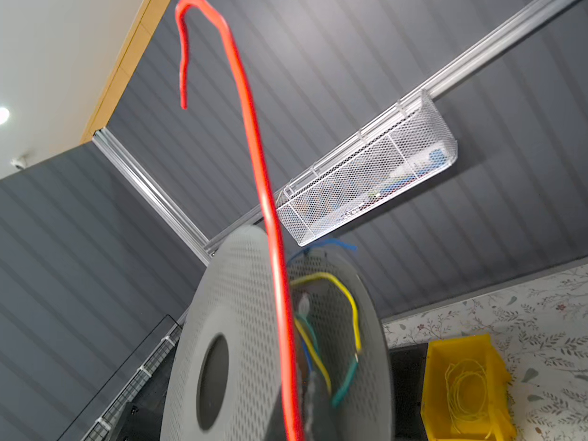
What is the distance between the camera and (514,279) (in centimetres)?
74.0

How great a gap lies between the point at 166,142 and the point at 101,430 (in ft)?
2.229

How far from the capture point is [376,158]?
2.126 ft

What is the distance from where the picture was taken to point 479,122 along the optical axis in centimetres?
59.4

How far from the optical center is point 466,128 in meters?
0.607

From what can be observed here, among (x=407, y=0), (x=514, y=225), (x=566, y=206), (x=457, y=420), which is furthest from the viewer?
(x=514, y=225)

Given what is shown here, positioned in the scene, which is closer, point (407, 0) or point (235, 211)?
point (407, 0)

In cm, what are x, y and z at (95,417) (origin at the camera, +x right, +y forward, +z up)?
(-44.5, 75.1, -41.4)

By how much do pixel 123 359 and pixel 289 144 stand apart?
2.145ft

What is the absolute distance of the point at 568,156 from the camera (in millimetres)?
567

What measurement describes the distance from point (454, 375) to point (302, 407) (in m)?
0.651

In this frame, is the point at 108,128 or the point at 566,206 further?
the point at 108,128

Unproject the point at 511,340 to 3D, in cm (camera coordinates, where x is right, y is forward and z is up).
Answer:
(42.6, 61.4, -21.8)

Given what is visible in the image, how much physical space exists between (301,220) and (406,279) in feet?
1.154

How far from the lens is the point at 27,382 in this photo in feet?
2.296

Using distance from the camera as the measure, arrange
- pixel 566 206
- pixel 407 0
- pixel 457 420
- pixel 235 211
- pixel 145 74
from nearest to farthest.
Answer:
pixel 407 0, pixel 457 420, pixel 566 206, pixel 145 74, pixel 235 211

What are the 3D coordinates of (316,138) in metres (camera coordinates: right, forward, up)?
(0.054, 0.741, 0.183)

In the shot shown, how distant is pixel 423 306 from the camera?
889 millimetres

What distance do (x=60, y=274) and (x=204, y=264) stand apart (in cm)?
39.2

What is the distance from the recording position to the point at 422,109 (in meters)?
0.556

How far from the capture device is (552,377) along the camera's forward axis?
520mm

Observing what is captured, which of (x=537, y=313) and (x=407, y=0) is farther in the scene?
(x=537, y=313)

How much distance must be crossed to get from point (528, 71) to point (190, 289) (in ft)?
3.233
